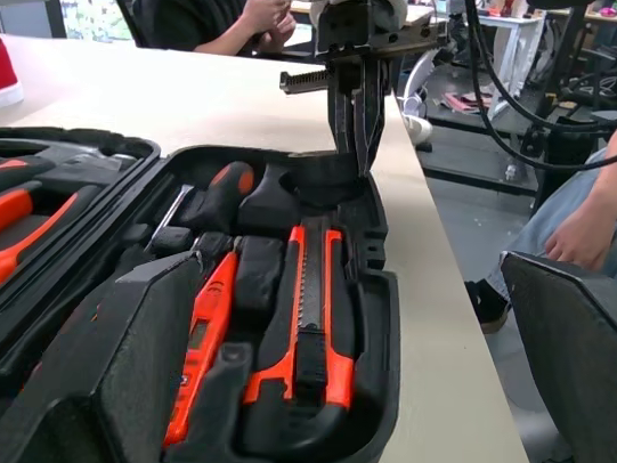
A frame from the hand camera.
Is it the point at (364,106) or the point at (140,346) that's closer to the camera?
The point at (140,346)

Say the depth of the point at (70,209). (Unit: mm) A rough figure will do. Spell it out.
Two hundred thirty-one millimetres

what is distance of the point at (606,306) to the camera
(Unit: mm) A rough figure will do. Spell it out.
Sixty-nine millimetres

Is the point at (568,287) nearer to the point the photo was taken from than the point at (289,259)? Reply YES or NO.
YES

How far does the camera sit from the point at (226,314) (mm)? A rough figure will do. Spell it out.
One hundred eighty-seven millimetres

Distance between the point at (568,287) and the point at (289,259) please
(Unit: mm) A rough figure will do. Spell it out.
One hundred fifty-six millimetres

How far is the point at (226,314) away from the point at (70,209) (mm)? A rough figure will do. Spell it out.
One hundred eight millimetres

